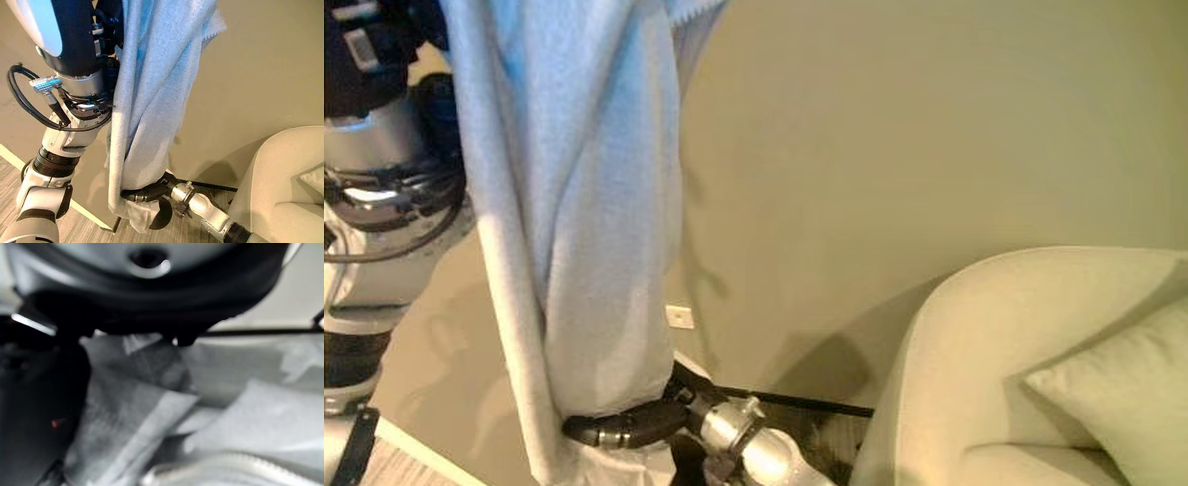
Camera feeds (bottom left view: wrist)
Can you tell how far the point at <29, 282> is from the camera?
6.7cm
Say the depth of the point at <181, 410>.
7.1cm
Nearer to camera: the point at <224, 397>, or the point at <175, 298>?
the point at <175, 298>
